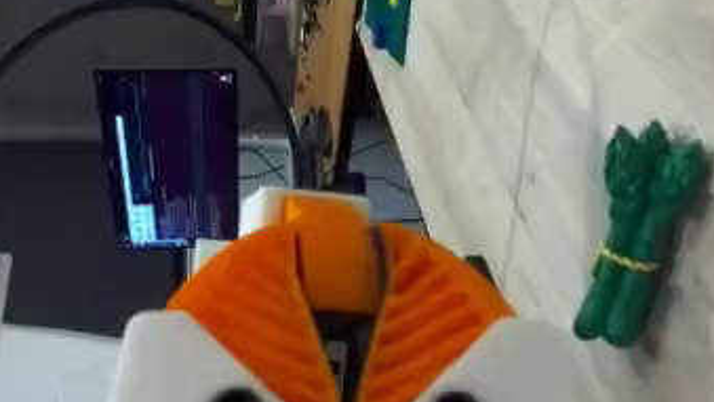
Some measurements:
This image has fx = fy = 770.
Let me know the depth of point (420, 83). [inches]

26.3 inches.

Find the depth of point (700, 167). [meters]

0.293 meters.

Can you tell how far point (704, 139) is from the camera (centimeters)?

29.9 centimeters.

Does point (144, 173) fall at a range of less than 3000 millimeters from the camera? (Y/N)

Y.

